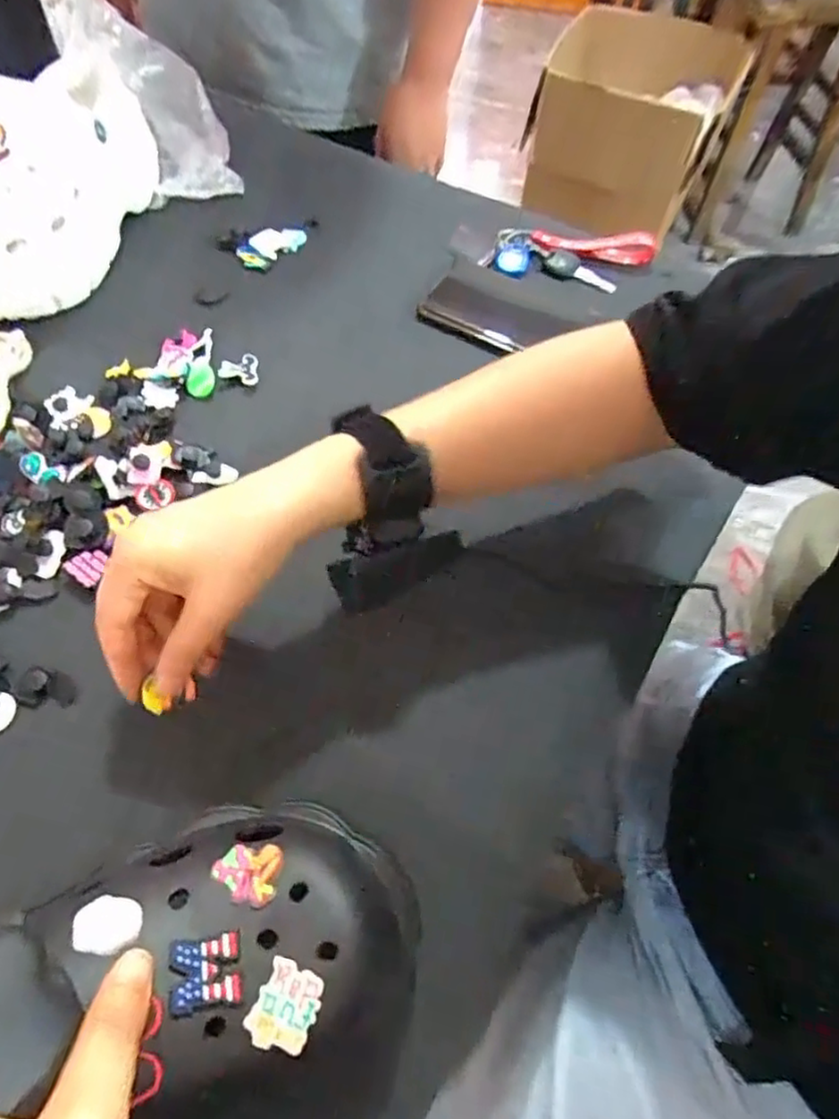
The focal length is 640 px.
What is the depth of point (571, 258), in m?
0.52
